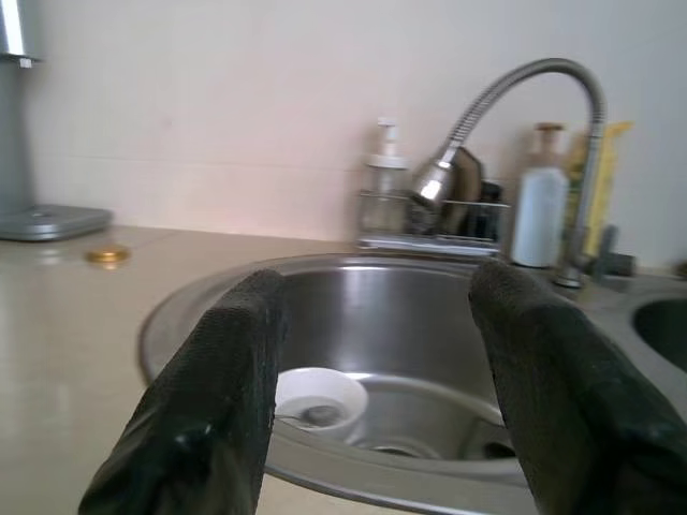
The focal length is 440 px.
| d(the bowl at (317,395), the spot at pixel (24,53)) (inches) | 25.0 |
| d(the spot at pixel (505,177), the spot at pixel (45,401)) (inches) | 21.9 |
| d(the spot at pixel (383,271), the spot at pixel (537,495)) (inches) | 18.6 |
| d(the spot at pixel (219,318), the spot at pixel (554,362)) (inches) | 2.1 |
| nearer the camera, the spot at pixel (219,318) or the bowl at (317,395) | spot at pixel (219,318) |
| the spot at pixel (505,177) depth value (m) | 0.594 |
